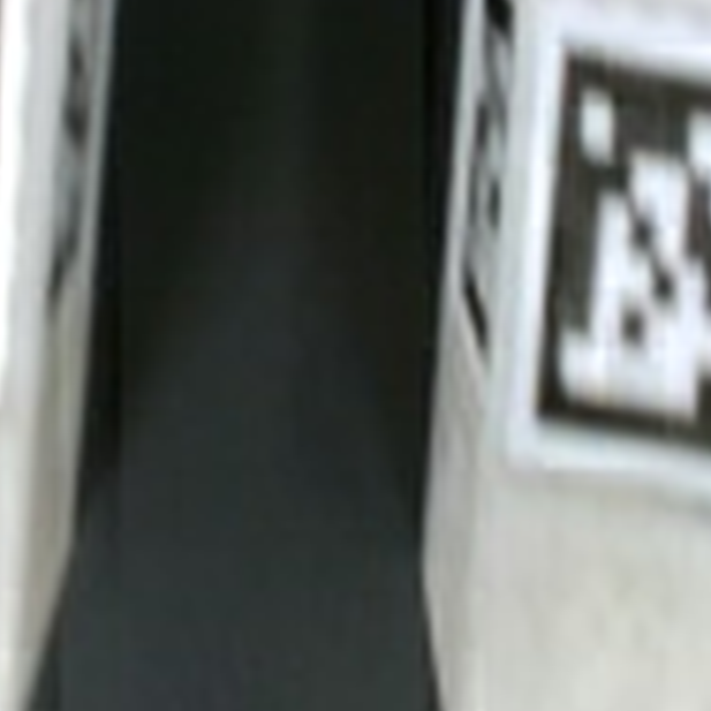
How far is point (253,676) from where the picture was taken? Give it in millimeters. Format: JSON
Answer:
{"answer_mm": 144}
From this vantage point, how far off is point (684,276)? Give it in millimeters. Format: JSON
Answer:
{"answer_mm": 107}
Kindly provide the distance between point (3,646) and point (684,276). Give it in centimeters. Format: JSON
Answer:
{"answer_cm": 6.4}
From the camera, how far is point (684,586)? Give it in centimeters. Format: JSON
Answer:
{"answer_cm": 11.2}
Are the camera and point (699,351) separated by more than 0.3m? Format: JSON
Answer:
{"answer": false}
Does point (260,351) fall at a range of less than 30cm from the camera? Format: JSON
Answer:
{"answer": true}
